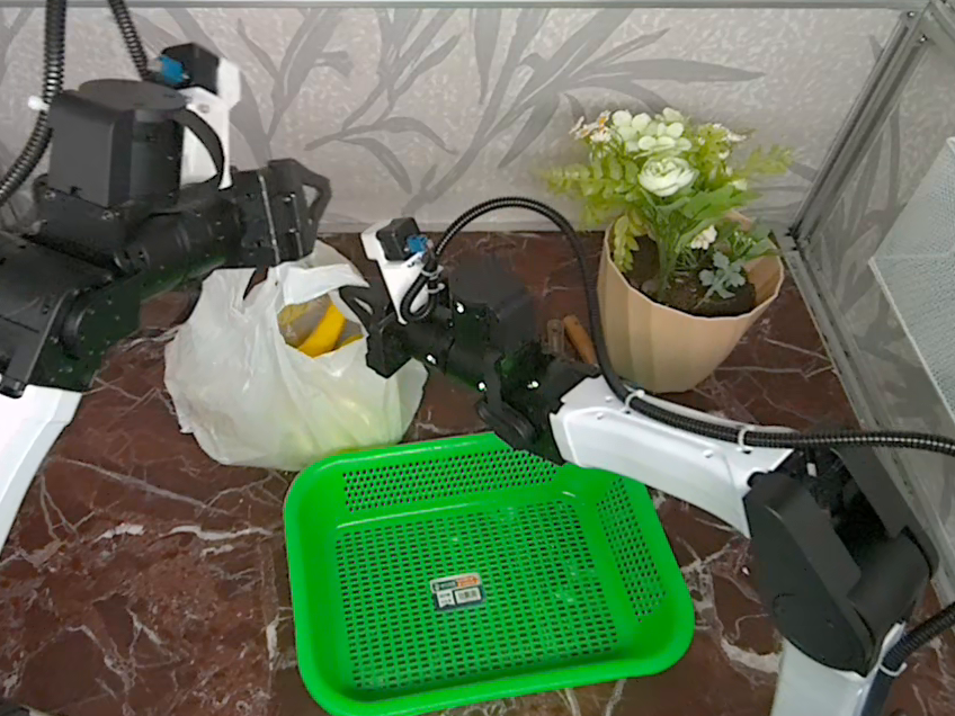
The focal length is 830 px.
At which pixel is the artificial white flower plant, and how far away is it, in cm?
(668, 188), 85.7 cm
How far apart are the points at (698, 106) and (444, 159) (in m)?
0.349
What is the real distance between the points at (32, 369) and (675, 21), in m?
0.912
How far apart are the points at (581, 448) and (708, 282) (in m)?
0.436
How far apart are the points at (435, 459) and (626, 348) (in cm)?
28.1
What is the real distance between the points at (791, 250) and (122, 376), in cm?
98.1
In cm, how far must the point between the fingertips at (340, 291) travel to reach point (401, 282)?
11.2
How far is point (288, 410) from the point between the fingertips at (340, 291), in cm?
14.1
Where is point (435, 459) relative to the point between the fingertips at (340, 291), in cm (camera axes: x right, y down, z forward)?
10.0, 18.1, 4.7
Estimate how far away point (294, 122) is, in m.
1.130
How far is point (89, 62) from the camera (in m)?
1.055
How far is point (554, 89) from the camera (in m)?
1.098
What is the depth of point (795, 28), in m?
1.027
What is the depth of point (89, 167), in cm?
42.1
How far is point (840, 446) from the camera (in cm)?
50.9
